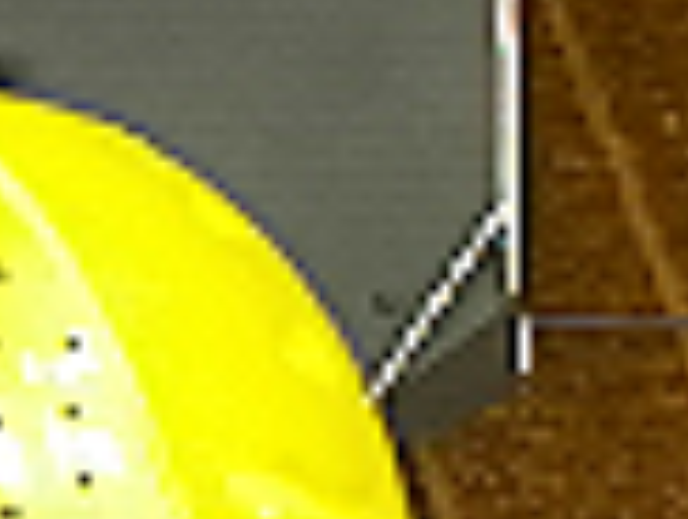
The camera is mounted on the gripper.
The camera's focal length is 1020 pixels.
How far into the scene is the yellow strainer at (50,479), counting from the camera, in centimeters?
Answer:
About 19.0 cm.
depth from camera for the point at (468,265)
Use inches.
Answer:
About 15.6 in.
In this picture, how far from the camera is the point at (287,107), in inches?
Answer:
About 16.1 in.
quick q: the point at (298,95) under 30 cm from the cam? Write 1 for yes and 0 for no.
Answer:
0
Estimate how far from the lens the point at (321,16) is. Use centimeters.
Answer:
About 41.2 cm.
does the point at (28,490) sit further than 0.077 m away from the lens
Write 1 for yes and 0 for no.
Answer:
1
